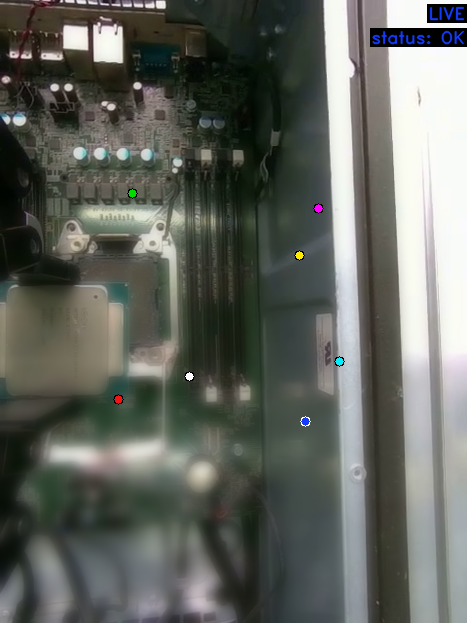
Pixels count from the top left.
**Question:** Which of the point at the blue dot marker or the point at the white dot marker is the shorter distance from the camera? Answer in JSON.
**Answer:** {"estimate": "point at the blue dot marker"}

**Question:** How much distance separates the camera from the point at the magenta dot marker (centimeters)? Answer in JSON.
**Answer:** {"estimate_cm": 15.0}

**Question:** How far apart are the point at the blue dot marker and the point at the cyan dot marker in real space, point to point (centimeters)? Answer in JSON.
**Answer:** {"estimate_cm": 7.4}

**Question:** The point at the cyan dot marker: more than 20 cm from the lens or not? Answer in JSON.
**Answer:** {"estimate": false}

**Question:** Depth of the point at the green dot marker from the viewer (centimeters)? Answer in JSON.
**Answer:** {"estimate_cm": 24.8}

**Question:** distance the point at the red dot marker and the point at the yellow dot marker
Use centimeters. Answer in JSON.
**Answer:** {"estimate_cm": 14.7}

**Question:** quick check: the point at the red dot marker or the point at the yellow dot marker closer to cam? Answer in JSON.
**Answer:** {"estimate": "point at the yellow dot marker"}

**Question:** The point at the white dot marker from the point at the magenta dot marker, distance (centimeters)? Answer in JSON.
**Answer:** {"estimate_cm": 14.2}

